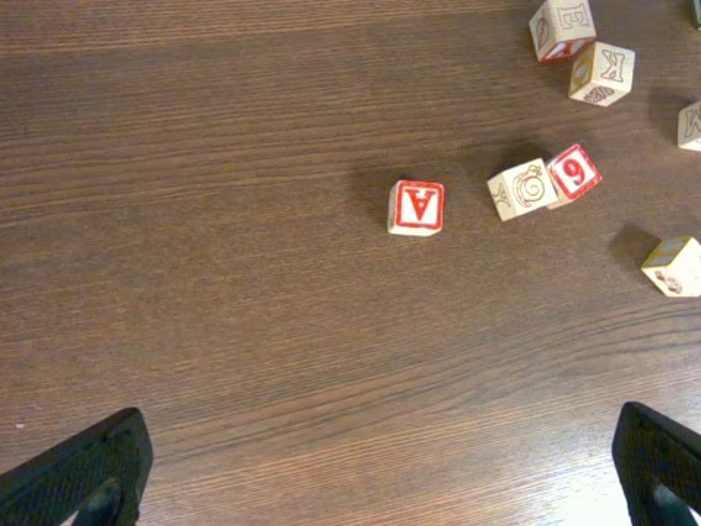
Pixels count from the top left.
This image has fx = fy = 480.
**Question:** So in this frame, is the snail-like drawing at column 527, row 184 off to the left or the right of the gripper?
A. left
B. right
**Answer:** B.

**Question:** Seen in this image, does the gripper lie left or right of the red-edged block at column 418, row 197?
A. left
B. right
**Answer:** A.

